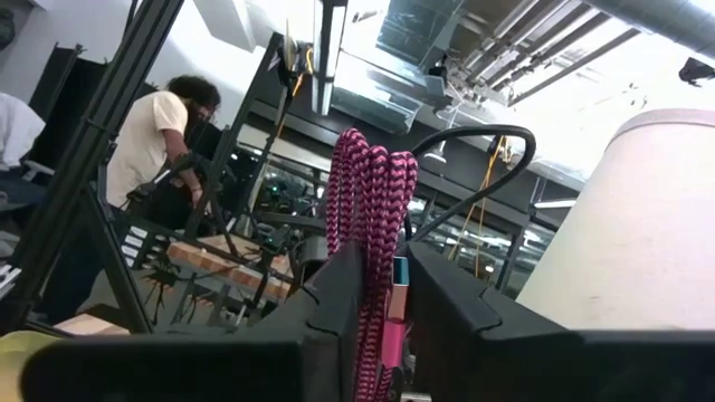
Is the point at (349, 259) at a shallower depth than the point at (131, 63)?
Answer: Yes
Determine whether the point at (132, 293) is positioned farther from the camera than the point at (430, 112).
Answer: No
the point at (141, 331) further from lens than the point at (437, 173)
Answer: No
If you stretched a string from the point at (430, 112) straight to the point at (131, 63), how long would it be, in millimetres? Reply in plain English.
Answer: The real-world distance between the point at (430, 112) and the point at (131, 63) is approximately 4251mm.
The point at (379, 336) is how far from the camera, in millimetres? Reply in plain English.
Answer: The distance between the lens and the point at (379, 336) is 100mm.
